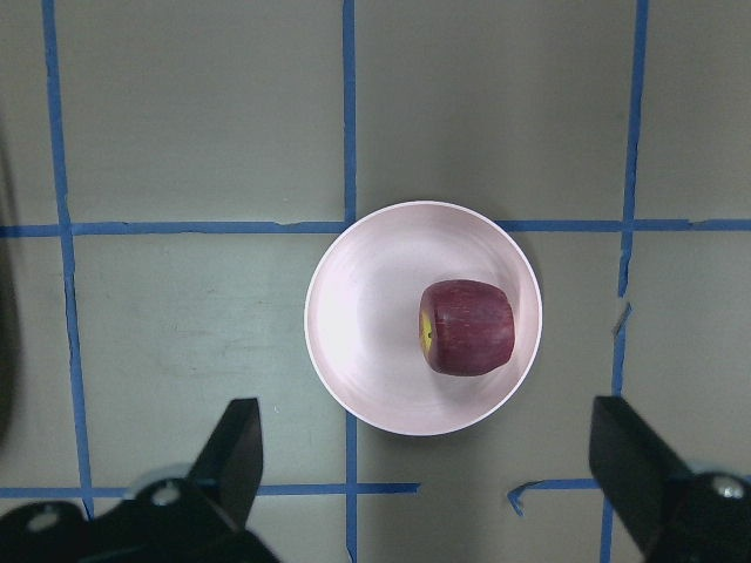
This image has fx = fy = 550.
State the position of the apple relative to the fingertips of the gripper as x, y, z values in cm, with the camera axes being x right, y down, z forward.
(4.7, -1.4, 24.1)
